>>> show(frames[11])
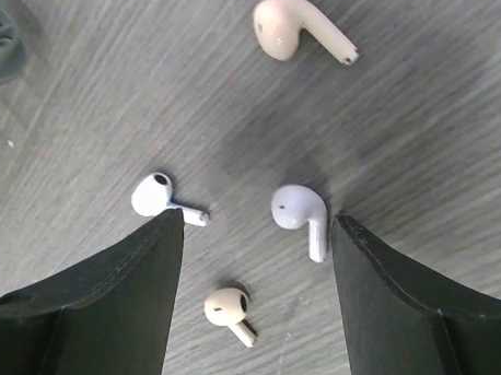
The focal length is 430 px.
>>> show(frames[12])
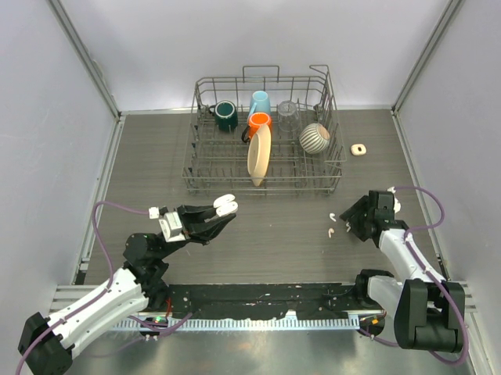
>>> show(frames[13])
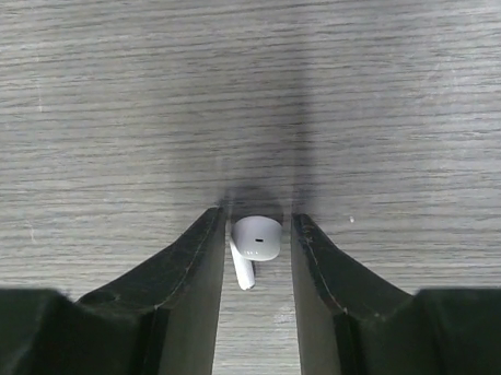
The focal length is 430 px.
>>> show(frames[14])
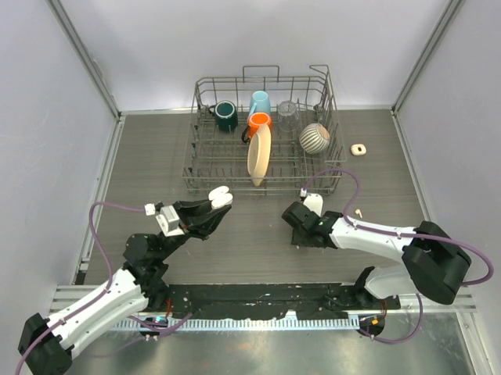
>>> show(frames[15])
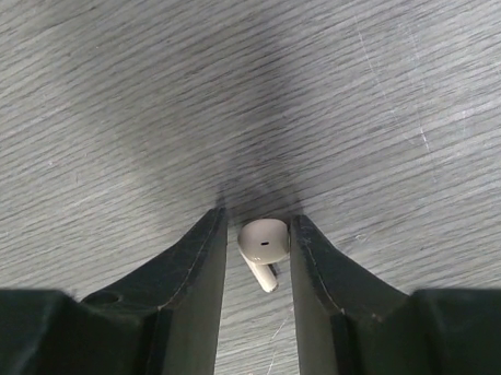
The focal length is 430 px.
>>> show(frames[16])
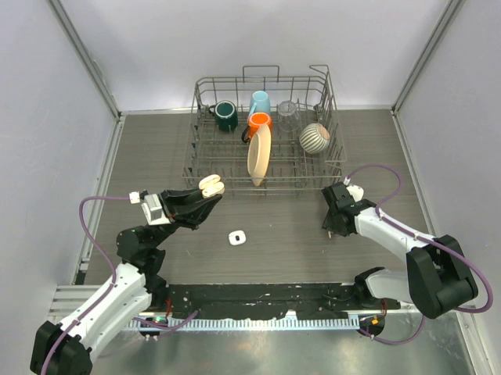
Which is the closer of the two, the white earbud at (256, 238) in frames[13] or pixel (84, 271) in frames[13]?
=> the white earbud at (256, 238) in frames[13]
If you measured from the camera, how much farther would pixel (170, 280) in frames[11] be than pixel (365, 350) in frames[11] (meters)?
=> 0.032 m
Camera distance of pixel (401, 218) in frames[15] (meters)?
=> 0.146 m
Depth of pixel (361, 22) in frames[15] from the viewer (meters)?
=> 0.119 m
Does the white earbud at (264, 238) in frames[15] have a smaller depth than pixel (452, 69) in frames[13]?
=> nope
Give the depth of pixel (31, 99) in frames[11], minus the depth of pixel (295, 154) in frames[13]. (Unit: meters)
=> 0.056 m
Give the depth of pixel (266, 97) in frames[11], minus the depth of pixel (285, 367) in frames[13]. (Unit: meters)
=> -0.036 m
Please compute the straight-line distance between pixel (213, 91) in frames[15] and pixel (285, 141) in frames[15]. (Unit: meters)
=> 0.028 m
